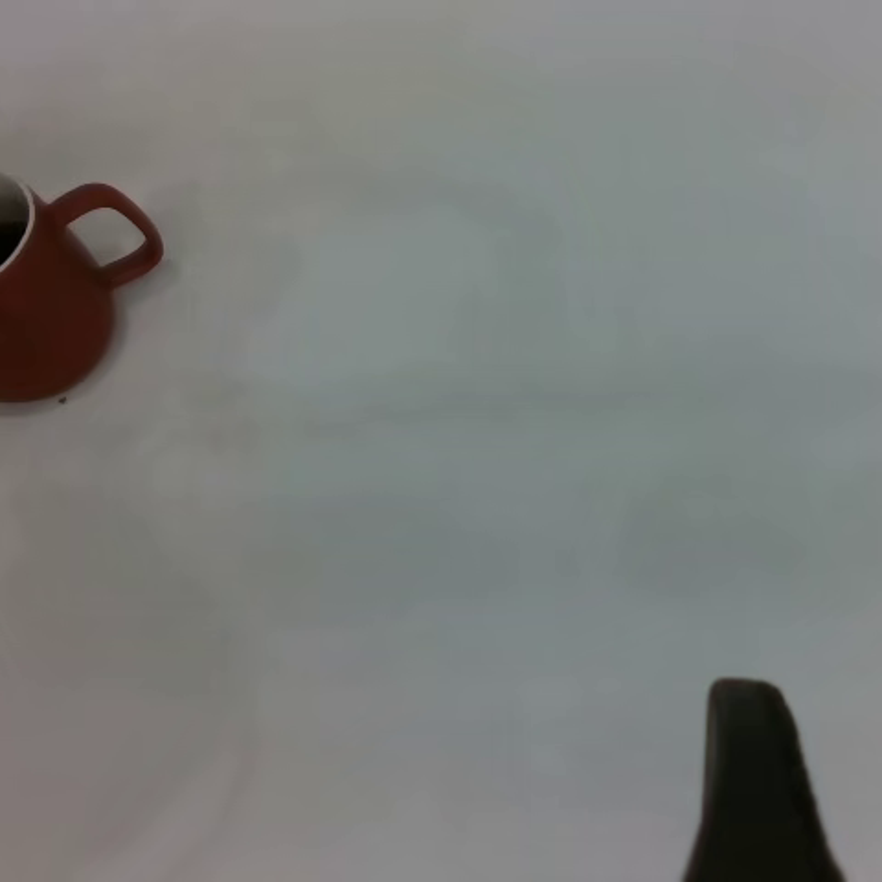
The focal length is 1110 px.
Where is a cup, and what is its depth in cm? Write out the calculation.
Pixel: (41, 324)
Edges: (65, 193), (65, 392)
Size in pixels = 392 - 193 = 199 px
Physical size ≈ 9.9 cm
Distance from the camera = focal length × physical size / size in pixels = 1110 × 9.9 / 199 = 55.2 cm
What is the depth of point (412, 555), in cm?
52.4
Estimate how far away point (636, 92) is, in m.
0.665
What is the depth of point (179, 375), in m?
0.578
